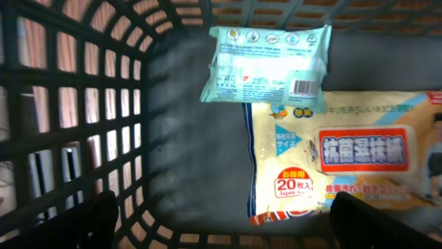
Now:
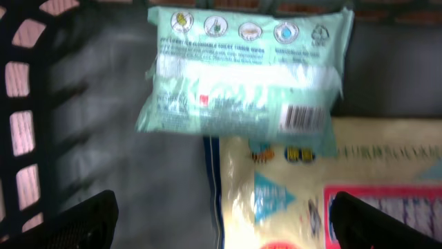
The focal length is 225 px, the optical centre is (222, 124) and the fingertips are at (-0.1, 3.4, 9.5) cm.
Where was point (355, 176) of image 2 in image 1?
[338, 124]
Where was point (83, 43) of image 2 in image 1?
[167, 50]
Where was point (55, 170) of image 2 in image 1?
[147, 129]
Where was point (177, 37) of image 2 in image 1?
[230, 43]
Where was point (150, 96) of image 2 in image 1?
[209, 80]
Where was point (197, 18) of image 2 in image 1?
[242, 32]
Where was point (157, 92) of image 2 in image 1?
[217, 75]
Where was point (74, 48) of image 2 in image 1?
[162, 53]
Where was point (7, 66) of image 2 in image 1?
[134, 62]
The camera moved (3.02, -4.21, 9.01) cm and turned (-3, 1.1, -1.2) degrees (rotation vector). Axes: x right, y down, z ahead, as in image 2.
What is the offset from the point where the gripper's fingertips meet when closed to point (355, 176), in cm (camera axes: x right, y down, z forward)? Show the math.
Match in image 1: (338, 124)
Lens distortion: small
With the camera's turn undone = (338, 124) rotated by (3, -1.1, 1.2) degrees = (333, 115)
Disparity in y = 115 - 176 = -61 px
Pixels from centre = 115 - 124 = -9 px
Depth = (focal length · move down - pixels from centre · move ahead) / disparity = (225 · (-4.21) - (-9) · 9.01) / (-61) = (-947.25 - (-81.09)) / (-61) = -866.16 / (-61) = 14.2 cm
Right of the camera = (x - centre x) · depth / focal length = (355 - 222) · 14.2 / 225 = 8.4 cm
Down from the camera = (y - centre y) · depth / focal length = (176 - 124) · 14.2 / 225 = 3.3 cm
From the fingertips = (right, down, depth) - fingertips = (8.4, 3.3, 14.2) - (-0.1, 3.4, 9.5) = (8.5, -0.1, 4.7) cm
If I closed now, would that point be between the fingertips? no
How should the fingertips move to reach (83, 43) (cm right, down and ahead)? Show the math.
Match in image 1: (167, 50)
Lens distortion: small
With the camera's turn undone = (167, 50) rotated by (3, -1.1, 1.2) degrees = (163, 35)
Disparity in x = 163 - 83 = 80 px
Pixels from centre = 163 - 222 = -59 px
Depth = (focal length · move right - pixels from centre · move ahead) / disparity = (225 · 3.02 - (-59) · 9.01) / 80 = (679.5 - (-531.59)) / 80 = 1211.09 / 80 = 15.1 cm
Right of the camera ≈ -9.5 cm
Down from the camera ≈ -5.5 cm
From the fingertips = (right, down, depth) - fingertips = (-9.5, -5.5, 15.1) - (-0.1, 3.4, 9.5) = (-9.4, -8.9, 5.6) cm
If I closed now, would that point be between the fingertips? no
